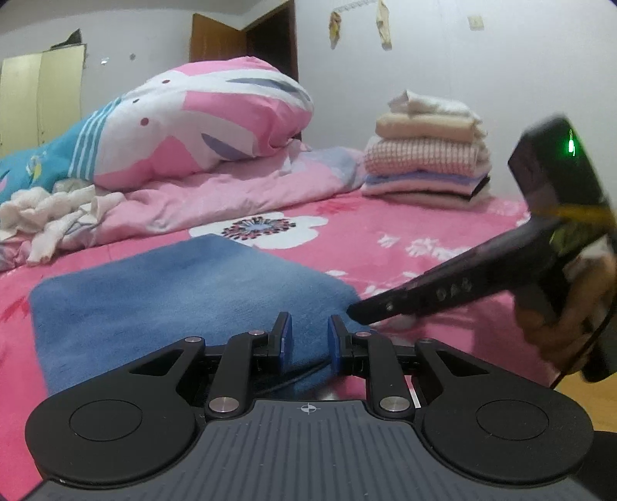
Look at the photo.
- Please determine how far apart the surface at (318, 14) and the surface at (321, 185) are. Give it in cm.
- 190.1 centimeters
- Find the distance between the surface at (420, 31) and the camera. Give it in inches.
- 49.1 inches
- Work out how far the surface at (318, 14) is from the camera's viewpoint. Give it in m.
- 1.650 meters
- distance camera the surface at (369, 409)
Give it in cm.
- 6.0 centimeters
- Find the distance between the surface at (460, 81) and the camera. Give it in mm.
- 1240 millimeters
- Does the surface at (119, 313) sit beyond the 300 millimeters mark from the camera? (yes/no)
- No
